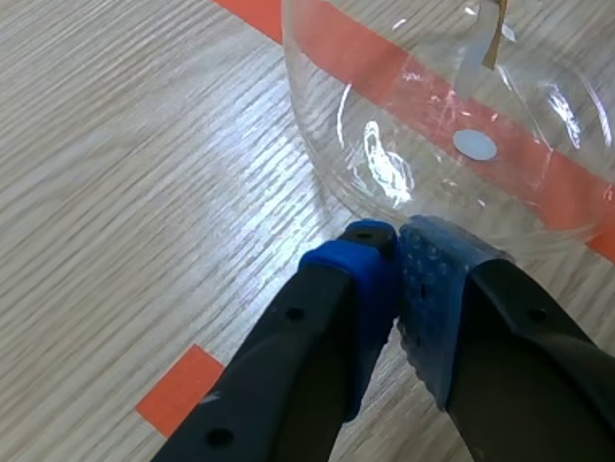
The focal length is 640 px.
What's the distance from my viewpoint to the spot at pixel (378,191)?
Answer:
The spot at pixel (378,191) appears at a camera distance of 165 mm.
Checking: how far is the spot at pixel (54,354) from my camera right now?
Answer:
The depth of the spot at pixel (54,354) is 156 mm.
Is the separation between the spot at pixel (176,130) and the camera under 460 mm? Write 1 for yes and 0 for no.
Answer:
1
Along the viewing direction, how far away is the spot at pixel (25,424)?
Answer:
From the look of it, the spot at pixel (25,424) is 149 mm from the camera.
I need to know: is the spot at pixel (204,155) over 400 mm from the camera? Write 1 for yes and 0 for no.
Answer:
0
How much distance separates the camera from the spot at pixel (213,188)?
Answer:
In this image, the depth of the spot at pixel (213,188) is roughly 173 mm.
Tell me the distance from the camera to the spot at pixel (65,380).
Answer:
Relative to the camera, the spot at pixel (65,380) sits at a depth of 152 mm.
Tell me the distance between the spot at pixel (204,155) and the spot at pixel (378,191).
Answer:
Measured in 3D, the distance from the spot at pixel (204,155) to the spot at pixel (378,191) is 50 mm.
